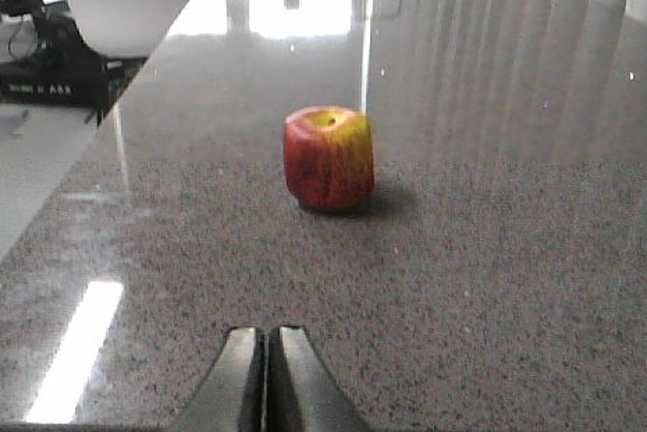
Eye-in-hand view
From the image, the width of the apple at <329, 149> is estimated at 6.1 cm.
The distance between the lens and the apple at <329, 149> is 46.2 cm.
